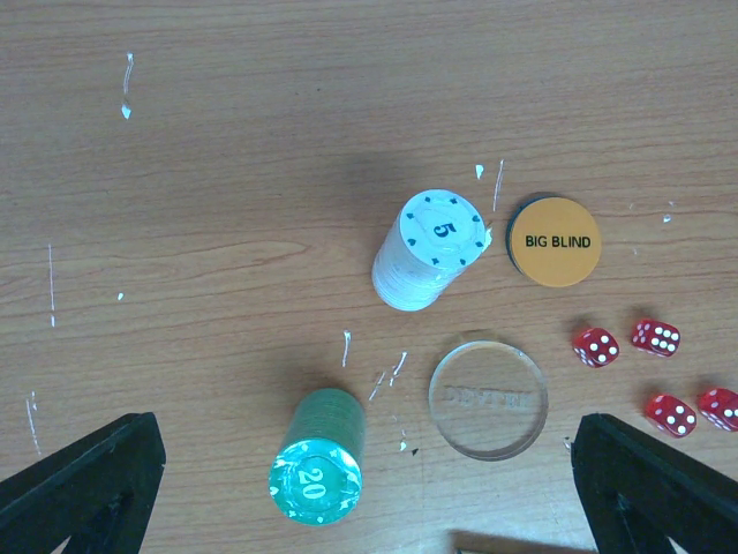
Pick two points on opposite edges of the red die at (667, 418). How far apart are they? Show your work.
Physical size ~ 1.8 cm
Edge pixels: (658, 428), (683, 403)
Size in the image = sqrt((683 - 658)**2 + (428 - 403)**2) = 35 px
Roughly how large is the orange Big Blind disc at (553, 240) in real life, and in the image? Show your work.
Physical size ~ 4.9 cm
Edge pixels: (522, 209), (587, 275)
Size in the image = sqrt((587 - 522)**2 + (275 - 209)**2) = 93 px
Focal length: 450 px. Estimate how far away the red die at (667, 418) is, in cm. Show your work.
Distance = focal length * physical size / size in the image = 450 * 1.8 / 35 = 23.1 cm
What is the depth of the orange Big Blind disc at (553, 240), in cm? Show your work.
Distance = focal length * physical size / size in the image = 450 * 4.9 / 93 = 23.7 cm
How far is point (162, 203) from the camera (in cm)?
25.4
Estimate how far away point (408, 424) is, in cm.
24.0
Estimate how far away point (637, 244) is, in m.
0.246
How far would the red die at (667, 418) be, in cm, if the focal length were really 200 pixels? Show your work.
Distance = focal length * physical size / size in the image = 200 * 1.8 / 35 = 10.3 cm
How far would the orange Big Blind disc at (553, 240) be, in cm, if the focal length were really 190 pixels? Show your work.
Distance = focal length * physical size / size in the image = 190 * 4.9 / 93 = 10.0 cm
